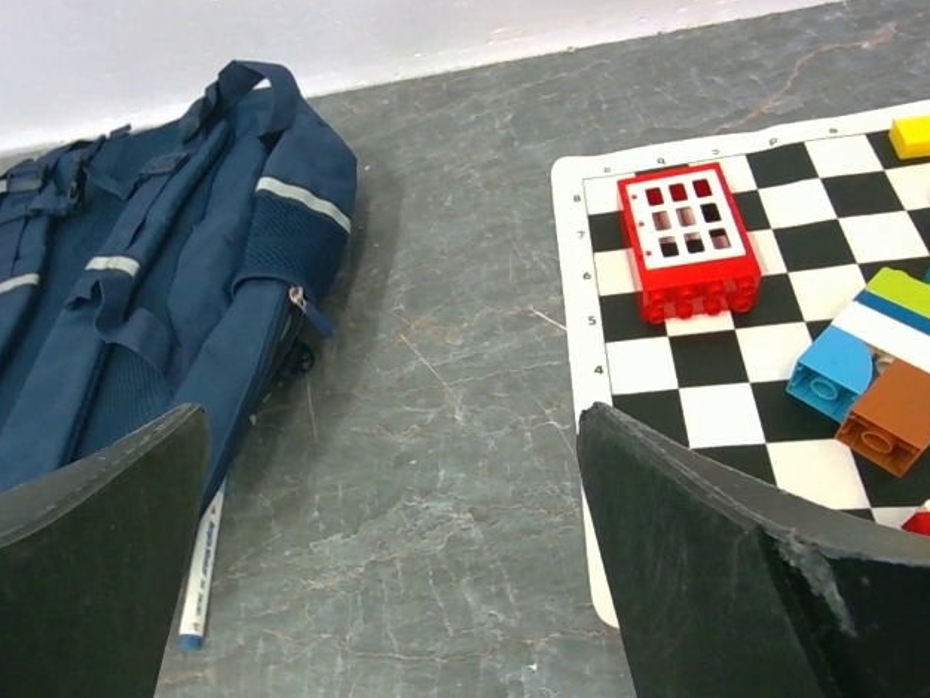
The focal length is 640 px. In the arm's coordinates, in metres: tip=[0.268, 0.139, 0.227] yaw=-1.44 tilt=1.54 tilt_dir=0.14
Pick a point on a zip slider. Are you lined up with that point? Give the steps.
Zip slider: at (321, 323)
Where the gripper would land if lowered straight down: (525, 633)
Gap right in the picture ~ -0.100 m
Gap up in the picture ~ 0.180 m
Picture right, in the arm's axes = (cos(yaw), sin(yaw)) = (cos(-1.44), sin(-1.44)) = (0.130, -0.991)
Picture up, in the arm's axes = (-sin(yaw), cos(yaw)) = (0.991, 0.130)
Move = gap right * picture right + gap up * picture up = -0.100 * (0.130, -0.991) + 0.180 * (0.991, 0.130) = (0.165, 0.123) m
New position = tip + move = (0.268, 0.139) + (0.165, 0.123) = (0.433, 0.262) m
Length of the move = sqrt(0.165**2 + 0.123**2) = 0.206 m
Lined up (within 0.02 m)? 0.206 >= 0.02, so no
